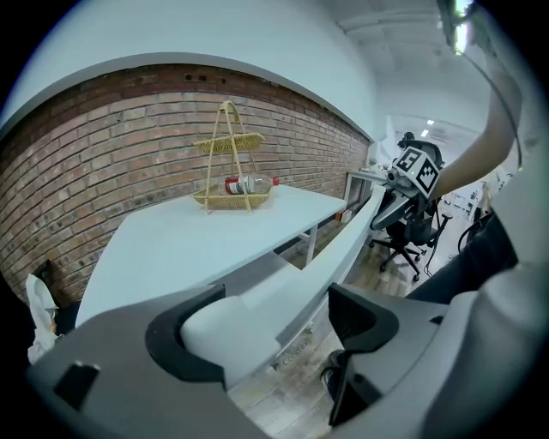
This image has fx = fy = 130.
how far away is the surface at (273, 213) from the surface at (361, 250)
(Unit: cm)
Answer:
approx. 137.6 centimeters
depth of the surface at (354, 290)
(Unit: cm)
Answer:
approx. 8.5 centimeters
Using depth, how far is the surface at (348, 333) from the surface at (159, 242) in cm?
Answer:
approx. 37.9 centimeters
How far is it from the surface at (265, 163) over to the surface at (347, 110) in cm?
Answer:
approx. 122.0 centimeters
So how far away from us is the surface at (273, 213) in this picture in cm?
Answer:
approx. 37.0 centimeters
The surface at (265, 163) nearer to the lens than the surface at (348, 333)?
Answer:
no
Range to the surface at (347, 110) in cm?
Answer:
approx. 106.1 centimeters
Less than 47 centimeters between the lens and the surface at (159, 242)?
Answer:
yes
